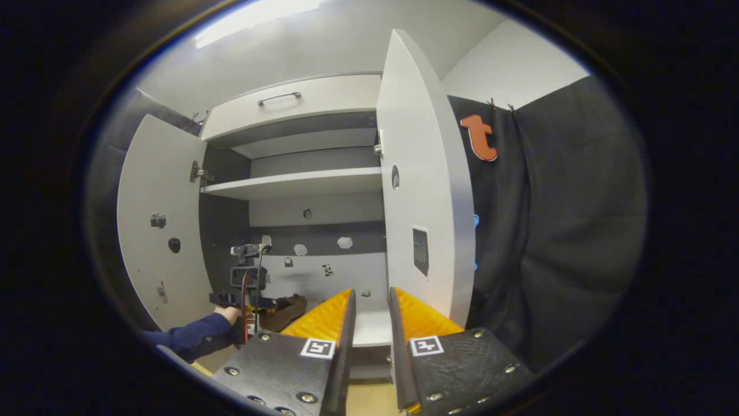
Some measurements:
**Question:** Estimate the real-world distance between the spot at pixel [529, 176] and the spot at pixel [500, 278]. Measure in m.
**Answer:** 0.53

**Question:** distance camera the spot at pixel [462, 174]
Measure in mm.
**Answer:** 94

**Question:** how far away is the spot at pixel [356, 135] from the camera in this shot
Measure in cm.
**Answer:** 50

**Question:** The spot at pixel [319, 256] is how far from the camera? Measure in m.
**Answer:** 0.63

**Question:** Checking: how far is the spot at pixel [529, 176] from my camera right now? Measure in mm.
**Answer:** 608

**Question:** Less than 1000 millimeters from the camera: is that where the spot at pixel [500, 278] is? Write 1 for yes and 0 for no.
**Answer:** 1

